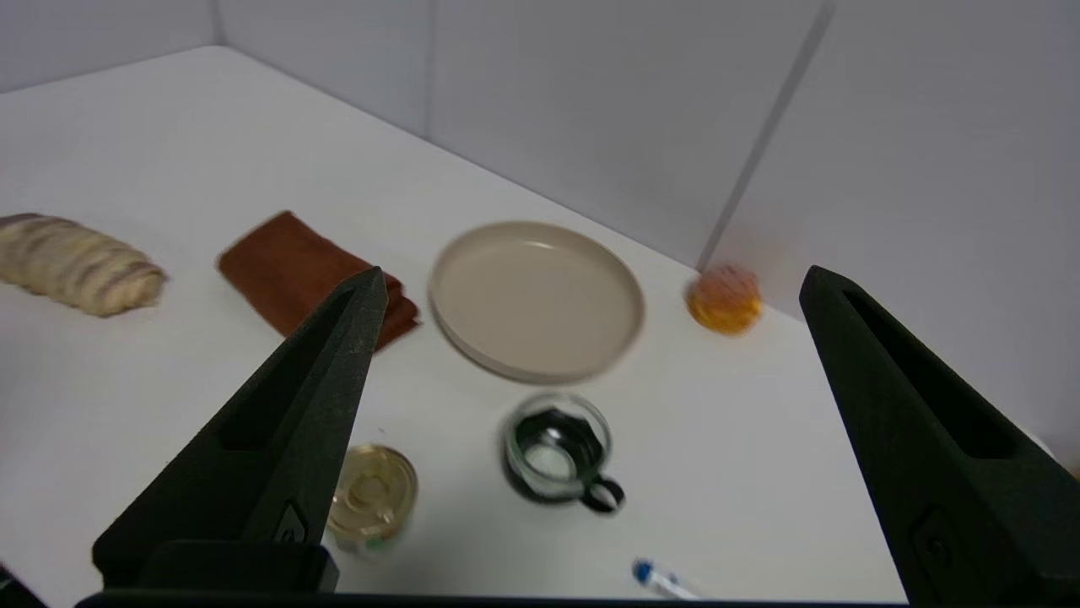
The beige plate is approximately 0.204 meters in width.
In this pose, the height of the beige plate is 0.019 meters.
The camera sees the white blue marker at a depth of 0.374 meters.
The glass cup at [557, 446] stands 0.046 meters high.
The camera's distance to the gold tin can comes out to 0.355 meters.
